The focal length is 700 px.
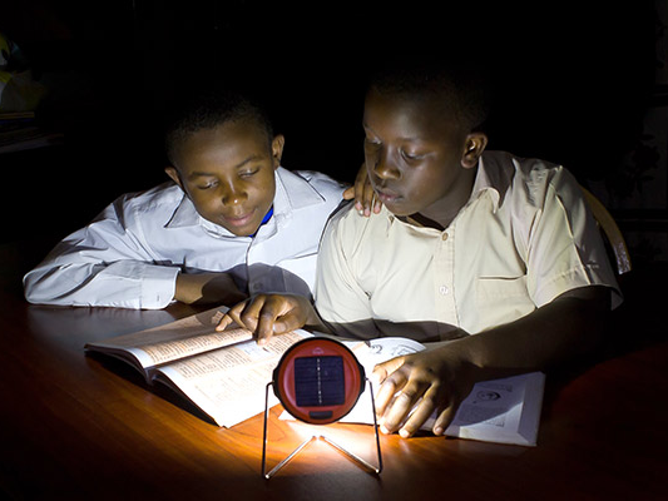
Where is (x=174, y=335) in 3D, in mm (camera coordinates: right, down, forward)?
(-297, 158, 1305)

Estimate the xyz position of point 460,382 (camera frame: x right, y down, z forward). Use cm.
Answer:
(18, 19, 102)

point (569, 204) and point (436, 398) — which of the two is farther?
point (569, 204)

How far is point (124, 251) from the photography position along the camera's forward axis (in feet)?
5.94

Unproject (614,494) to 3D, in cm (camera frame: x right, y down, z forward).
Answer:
(33, 29, 82)

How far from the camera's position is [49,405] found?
3.67 ft

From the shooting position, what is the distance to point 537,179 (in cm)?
137

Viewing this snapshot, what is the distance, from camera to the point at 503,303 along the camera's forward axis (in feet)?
4.61

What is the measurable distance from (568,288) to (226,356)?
2.00ft

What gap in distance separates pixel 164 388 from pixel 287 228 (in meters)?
0.72

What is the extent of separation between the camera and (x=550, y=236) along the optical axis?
1.30 meters

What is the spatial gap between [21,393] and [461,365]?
72 cm

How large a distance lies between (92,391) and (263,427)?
352 mm

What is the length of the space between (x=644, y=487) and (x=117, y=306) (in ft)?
3.75

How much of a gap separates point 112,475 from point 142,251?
0.99 metres

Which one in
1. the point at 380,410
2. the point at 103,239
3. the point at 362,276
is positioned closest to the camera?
the point at 380,410

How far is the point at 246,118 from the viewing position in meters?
1.61

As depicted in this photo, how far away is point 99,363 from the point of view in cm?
125

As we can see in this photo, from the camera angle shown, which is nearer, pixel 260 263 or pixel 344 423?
pixel 344 423

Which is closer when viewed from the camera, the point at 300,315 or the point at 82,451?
the point at 82,451

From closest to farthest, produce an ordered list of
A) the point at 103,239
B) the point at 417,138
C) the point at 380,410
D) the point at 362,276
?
the point at 380,410, the point at 417,138, the point at 362,276, the point at 103,239

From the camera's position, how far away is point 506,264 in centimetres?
140

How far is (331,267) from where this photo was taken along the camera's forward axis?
1.52 m
